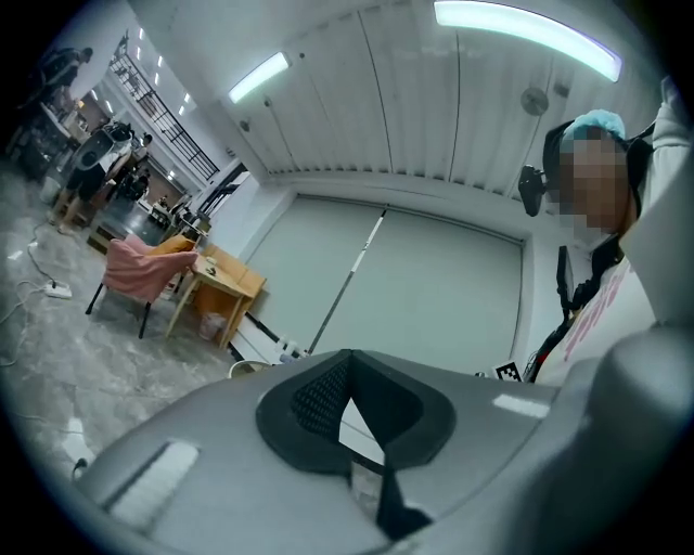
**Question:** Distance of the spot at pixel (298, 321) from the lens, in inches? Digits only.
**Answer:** 68.4

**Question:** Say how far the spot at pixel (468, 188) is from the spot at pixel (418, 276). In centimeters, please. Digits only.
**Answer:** 128.2

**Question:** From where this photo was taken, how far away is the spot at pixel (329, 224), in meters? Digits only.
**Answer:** 2.269

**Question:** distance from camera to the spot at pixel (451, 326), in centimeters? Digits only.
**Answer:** 130.9

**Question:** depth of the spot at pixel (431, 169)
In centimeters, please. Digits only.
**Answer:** 166.2

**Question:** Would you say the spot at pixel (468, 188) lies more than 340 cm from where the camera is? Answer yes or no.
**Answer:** no

